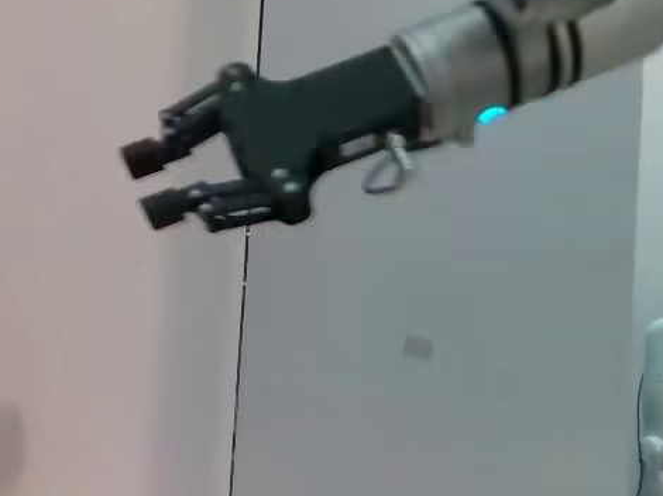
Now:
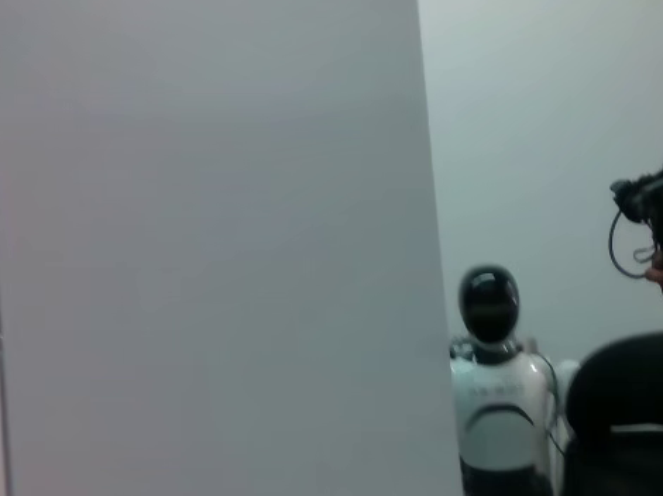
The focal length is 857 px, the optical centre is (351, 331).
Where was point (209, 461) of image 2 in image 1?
[404, 258]
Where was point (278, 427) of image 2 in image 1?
[466, 234]
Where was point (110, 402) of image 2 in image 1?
[330, 202]
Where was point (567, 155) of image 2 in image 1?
out of view
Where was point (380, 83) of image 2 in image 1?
out of view
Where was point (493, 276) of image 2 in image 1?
out of view
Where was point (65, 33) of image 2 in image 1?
out of view
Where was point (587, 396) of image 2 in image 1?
out of view
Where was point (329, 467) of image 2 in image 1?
[507, 273]
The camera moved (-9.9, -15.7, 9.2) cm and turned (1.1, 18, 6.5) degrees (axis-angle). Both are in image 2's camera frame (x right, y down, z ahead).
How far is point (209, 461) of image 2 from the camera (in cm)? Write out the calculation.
Match in image 1: (404, 258)
Lens distortion: small
Corrected for the turn = (404, 258) rotated by (-1.1, -18, -6.5) degrees = (123, 283)
Disparity in y = 283 − 461 = -178 px
Pixels from centre = 283 − 331 = -48 px
Depth = (focal length × move down − pixels from centre × move ahead) / disparity = (857 × (-15.7) − (-48) × 9.2) / (-178) = (-13454.9 − (-441.6)) / (-178) = -13013.3 / (-178) = 73.1 cm
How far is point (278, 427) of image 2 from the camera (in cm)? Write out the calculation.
Match in image 1: (466, 234)
Lens distortion: small
Corrected for the turn = (466, 234) rotated by (-1.1, -18, -6.5) degrees = (184, 253)
Disparity in y = 253 − 427 = -174 px
Pixels from centre = 253 − 331 = -78 px
Depth = (focal length × move down − pixels from centre × move ahead) / disparity = (857 × (-15.7) − (-78) × 9.2) / (-174) = (-13454.9 − (-717.6)) / (-174) = -12737.3 / (-174) = 73.2 cm
